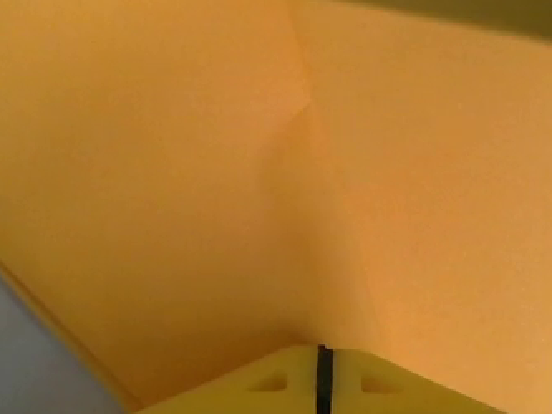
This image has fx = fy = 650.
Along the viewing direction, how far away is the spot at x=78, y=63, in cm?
approximately 8.6 centimeters

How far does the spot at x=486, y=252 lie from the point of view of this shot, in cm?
approximately 10.9 centimeters

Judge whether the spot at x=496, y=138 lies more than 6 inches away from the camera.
no

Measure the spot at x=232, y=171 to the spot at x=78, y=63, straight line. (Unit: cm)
approximately 2.5 centimeters

